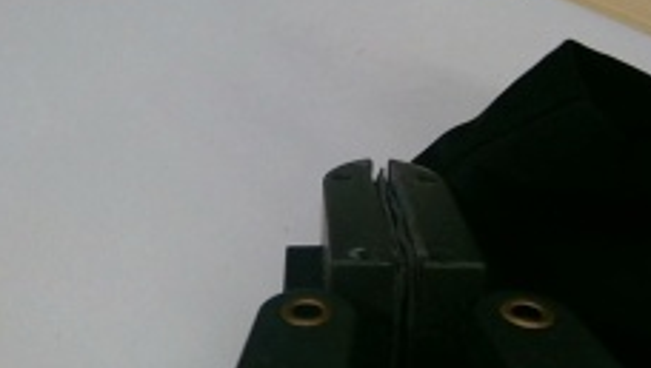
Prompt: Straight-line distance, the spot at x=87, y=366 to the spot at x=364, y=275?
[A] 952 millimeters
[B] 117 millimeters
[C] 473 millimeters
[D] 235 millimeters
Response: [B]

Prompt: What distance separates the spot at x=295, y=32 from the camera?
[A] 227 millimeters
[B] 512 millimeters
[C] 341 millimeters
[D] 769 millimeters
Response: [A]

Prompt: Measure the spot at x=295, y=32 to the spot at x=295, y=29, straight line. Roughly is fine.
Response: 2 millimeters

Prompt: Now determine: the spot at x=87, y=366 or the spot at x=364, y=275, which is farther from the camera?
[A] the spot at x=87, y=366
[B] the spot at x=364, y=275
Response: [A]

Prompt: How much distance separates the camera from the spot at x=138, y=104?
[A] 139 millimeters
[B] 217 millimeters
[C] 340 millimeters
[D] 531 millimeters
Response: [B]

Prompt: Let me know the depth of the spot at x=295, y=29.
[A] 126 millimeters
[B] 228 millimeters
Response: [B]

